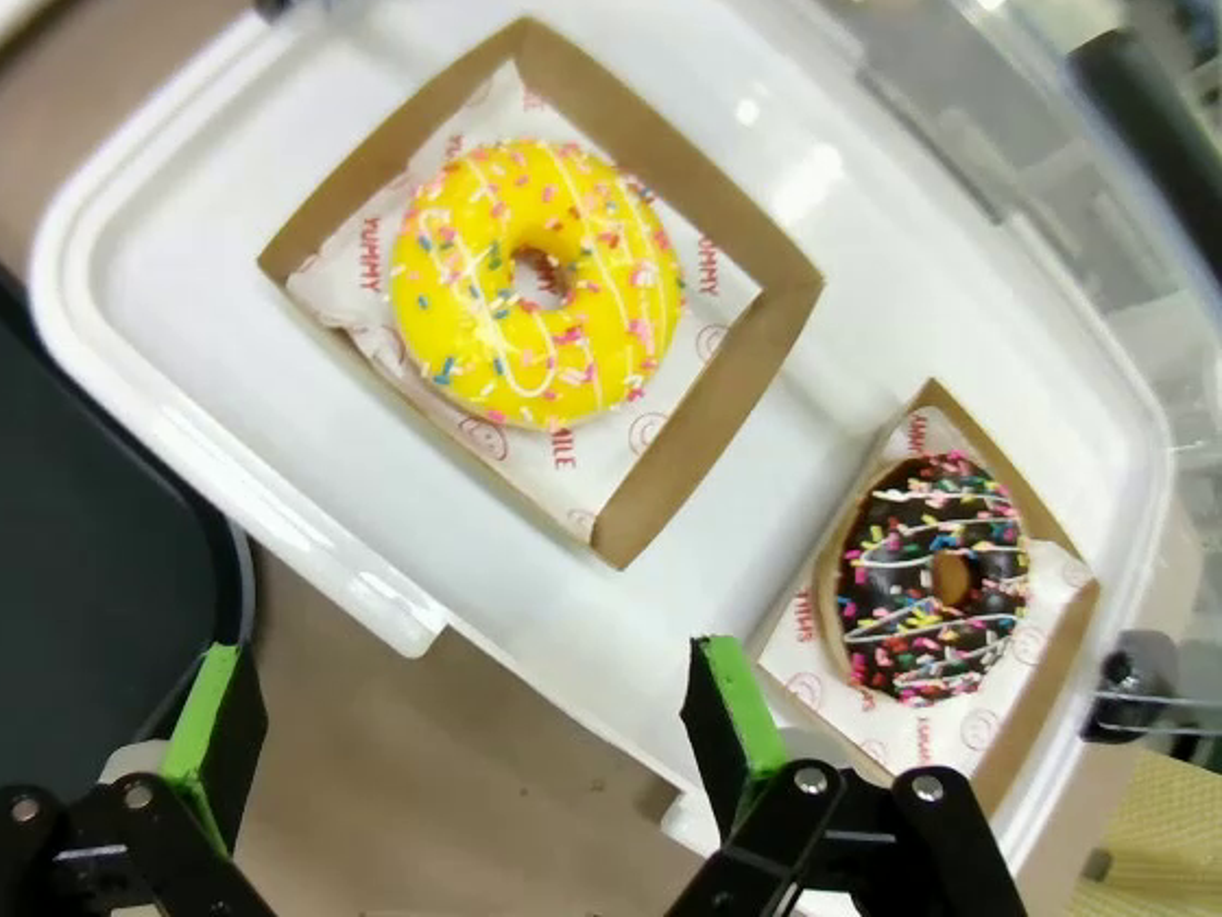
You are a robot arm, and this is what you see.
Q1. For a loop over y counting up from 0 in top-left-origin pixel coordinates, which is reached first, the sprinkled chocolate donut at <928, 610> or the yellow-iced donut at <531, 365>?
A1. the yellow-iced donut

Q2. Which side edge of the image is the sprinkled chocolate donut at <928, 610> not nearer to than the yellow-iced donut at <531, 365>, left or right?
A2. left

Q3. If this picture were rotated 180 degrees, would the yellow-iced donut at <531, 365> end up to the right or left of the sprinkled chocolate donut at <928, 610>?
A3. right

